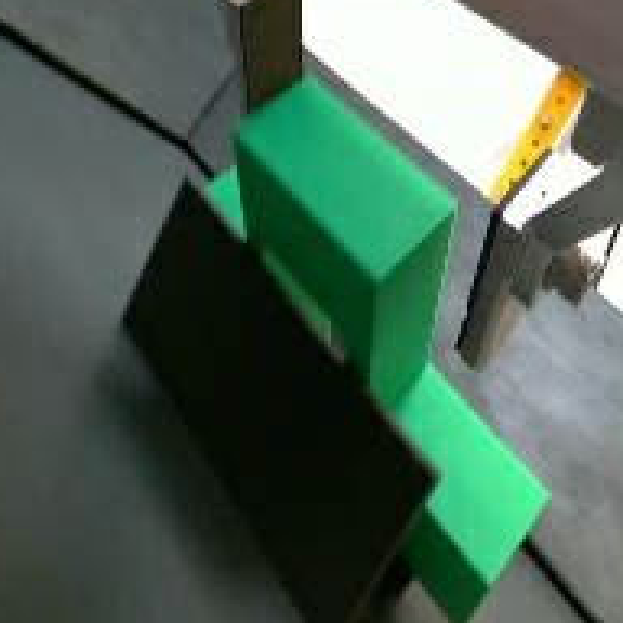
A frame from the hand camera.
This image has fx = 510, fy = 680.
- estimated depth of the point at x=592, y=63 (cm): 6
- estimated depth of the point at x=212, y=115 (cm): 55
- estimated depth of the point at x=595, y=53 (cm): 6
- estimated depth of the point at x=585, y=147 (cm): 9
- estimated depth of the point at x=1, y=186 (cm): 21
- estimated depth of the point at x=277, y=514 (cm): 15
